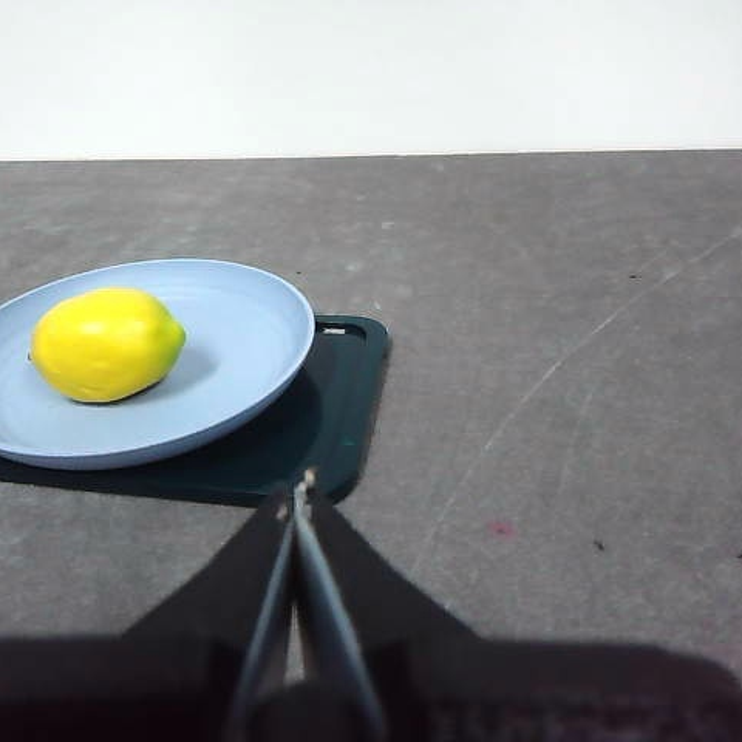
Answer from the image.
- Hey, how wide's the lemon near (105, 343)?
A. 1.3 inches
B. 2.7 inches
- B. 2.7 inches
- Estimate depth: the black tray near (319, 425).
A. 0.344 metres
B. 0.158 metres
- A. 0.344 metres
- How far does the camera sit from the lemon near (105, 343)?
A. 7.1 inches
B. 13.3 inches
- B. 13.3 inches
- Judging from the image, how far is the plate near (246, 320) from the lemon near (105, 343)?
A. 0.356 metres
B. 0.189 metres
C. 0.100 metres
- C. 0.100 metres
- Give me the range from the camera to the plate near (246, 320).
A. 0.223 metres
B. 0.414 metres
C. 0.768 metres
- B. 0.414 metres
